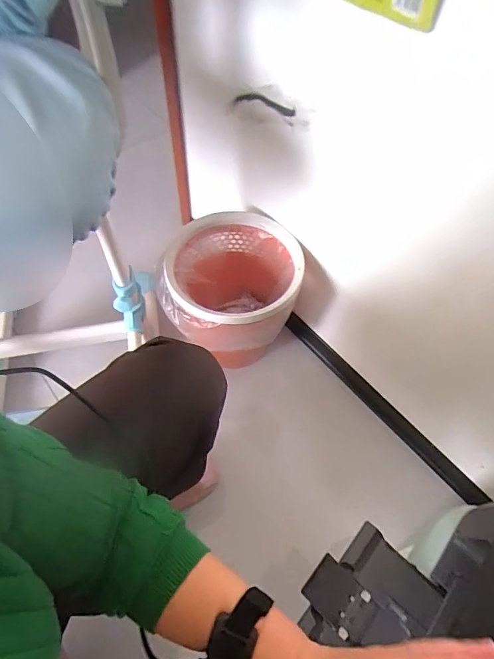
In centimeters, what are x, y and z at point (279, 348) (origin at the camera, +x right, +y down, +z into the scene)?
(8.4, 4.9, 103.9)

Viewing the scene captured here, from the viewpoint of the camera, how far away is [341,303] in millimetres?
850

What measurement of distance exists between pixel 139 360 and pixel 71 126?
0.288 metres

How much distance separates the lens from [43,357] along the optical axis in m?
0.873

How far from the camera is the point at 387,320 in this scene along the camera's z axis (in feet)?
2.610

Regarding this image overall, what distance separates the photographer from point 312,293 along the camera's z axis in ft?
2.882

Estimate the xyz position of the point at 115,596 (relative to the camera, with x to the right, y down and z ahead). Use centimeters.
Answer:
(-10.6, 21.7, 32.2)

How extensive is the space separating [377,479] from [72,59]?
97.4cm

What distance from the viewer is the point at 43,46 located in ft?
1.856

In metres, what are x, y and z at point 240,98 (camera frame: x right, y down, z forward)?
(-0.012, -0.410, 0.705)

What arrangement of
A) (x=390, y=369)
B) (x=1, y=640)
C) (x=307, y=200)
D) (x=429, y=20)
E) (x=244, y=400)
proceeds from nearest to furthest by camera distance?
(x=1, y=640)
(x=429, y=20)
(x=390, y=369)
(x=307, y=200)
(x=244, y=400)

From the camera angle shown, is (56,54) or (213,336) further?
(213,336)

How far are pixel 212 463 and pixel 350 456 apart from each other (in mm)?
382

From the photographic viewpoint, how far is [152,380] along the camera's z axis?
1.631ft

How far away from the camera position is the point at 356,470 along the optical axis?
3.179 feet

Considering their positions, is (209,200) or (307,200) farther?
(209,200)

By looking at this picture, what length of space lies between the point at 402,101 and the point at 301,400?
0.703 m

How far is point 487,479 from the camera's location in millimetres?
728

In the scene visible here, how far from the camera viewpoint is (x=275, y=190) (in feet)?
3.150

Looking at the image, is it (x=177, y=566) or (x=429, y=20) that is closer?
(x=177, y=566)

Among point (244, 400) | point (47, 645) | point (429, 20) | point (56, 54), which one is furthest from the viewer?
point (244, 400)

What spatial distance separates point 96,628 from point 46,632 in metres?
0.621

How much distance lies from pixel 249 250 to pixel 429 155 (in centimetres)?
40.7
